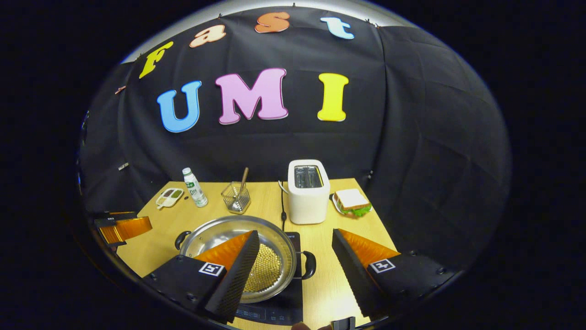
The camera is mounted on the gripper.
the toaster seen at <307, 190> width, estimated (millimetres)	127
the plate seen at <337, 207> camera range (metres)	0.55
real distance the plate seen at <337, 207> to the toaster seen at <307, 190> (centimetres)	21
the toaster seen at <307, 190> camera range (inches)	17
